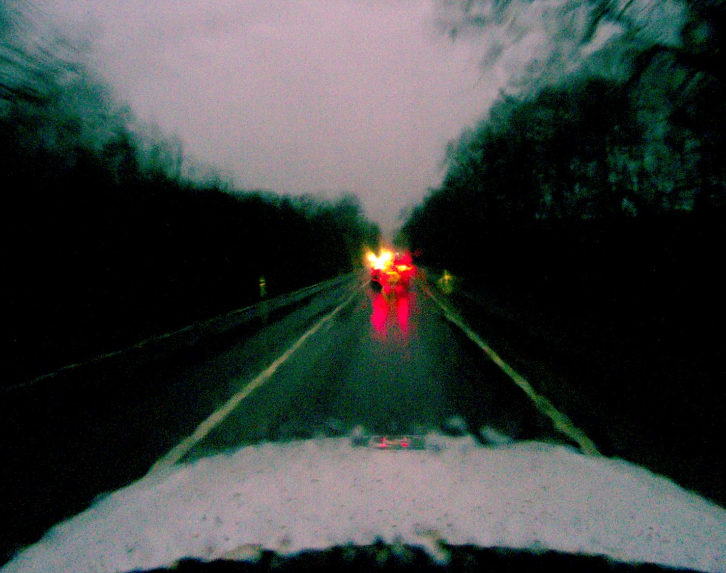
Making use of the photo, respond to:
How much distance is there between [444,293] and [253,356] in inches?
563

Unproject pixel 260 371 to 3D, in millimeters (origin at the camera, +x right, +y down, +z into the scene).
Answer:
(-1381, 1129, 6600)

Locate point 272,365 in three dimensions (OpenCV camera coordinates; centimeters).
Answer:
(-130, 112, 705)

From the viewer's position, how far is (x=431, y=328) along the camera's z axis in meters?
10.0

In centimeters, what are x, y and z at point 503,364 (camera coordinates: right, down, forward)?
(202, 111, 683)

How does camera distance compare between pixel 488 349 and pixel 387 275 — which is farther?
pixel 387 275

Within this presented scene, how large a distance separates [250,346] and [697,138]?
16748 millimetres

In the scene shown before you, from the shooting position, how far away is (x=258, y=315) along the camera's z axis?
21349 mm

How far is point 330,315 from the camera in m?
13.3

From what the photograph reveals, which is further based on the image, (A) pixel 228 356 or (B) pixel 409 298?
(B) pixel 409 298

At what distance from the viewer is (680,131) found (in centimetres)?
1576

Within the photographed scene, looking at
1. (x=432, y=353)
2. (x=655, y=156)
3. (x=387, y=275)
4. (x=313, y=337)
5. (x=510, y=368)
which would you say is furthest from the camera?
(x=387, y=275)

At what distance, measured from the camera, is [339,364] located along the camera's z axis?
23.3 ft

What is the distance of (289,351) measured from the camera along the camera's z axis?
813 centimetres

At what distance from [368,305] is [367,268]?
1.76 m

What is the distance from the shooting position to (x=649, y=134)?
50.4 ft

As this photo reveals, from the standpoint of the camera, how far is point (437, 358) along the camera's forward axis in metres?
7.27

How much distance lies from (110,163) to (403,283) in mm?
16925

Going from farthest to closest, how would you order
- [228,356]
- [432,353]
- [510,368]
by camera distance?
1. [228,356]
2. [432,353]
3. [510,368]

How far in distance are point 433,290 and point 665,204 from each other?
9471 mm

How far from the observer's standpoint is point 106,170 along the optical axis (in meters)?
26.1

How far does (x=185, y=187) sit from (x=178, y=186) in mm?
408
